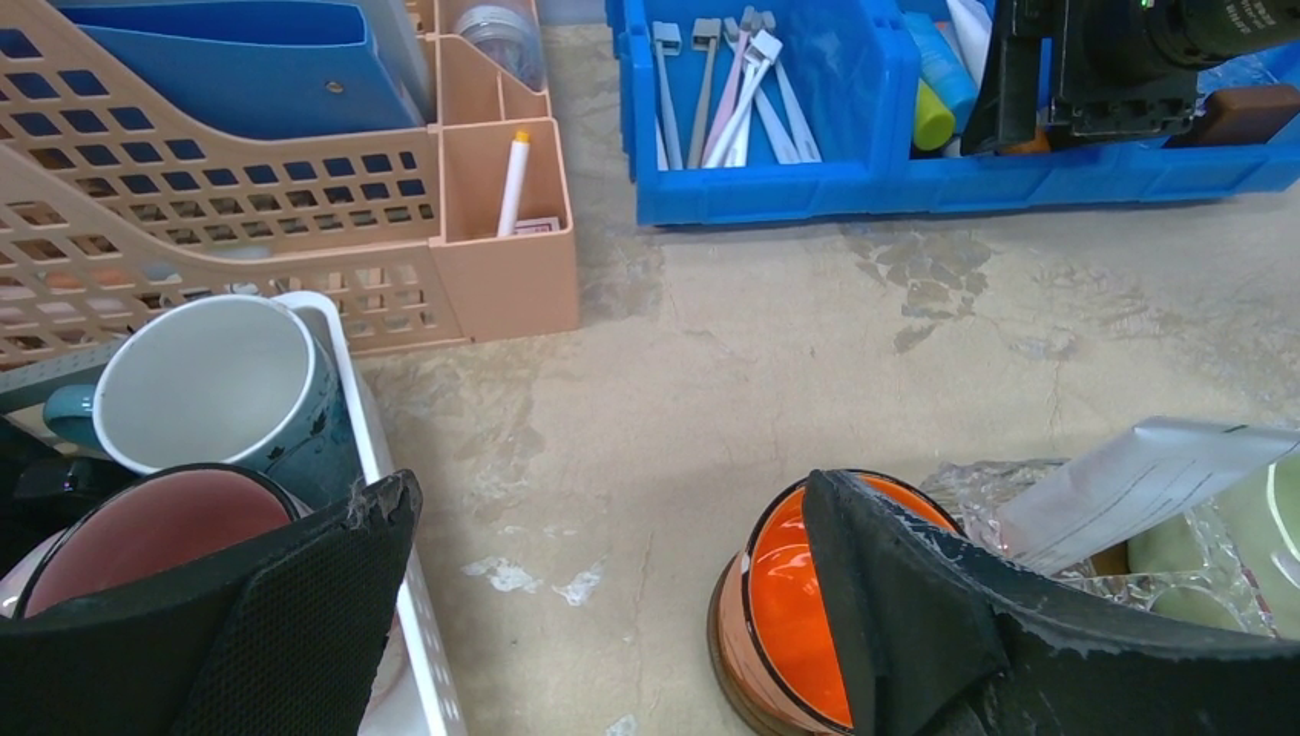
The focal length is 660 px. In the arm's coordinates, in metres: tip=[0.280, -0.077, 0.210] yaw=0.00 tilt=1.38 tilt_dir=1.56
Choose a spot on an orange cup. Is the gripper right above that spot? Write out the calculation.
Orange cup: pixel (791, 689)
Going straight down, the gripper lands at: (623, 640)
Error right in the picture: about 0.054 m
Error up in the picture: about -0.032 m
Picture right, in the arm's axes = (cos(yaw), sin(yaw)) = (cos(0.00), sin(0.00)) = (1.000, 0.000)
Picture up, in the arm's axes = (-sin(yaw), cos(yaw)) = (0.000, 1.000)
Move = error right * picture right + error up * picture up = 0.054 * (1.000, 0.000) + (-0.032) * (0.000, 1.000) = (0.054, -0.032) m
New position = tip + move = (0.280, -0.077) + (0.054, -0.032) = (0.334, -0.109) m
Length of the move = sqrt(0.054^2 + (-0.032)^2) = 0.063 m
Lined up (within 0.02 m)? 0.063 >= 0.02, so no
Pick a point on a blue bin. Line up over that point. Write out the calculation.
Blue bin: pixel (851, 57)
Going straight down, the gripper lands at: (623, 640)
Error right in the picture: about 0.132 m
Error up in the picture: about 0.326 m
Picture right, in the arm's axes = (cos(yaw), sin(yaw)) = (cos(0.00), sin(0.00)) = (1.000, 0.000)
Picture up, in the arm's axes = (-sin(yaw), cos(yaw)) = (0.000, 1.000)
Move = error right * picture right + error up * picture up = 0.132 * (1.000, 0.000) + 0.326 * (0.000, 1.000) = (0.132, 0.326) m
New position = tip + move = (0.280, -0.077) + (0.132, 0.326) = (0.412, 0.249) m
Length of the move = sqrt(0.132^2 + 0.326^2) = 0.352 m
Lined up already (within 0.02 m)? 0.352 >= 0.02, so no
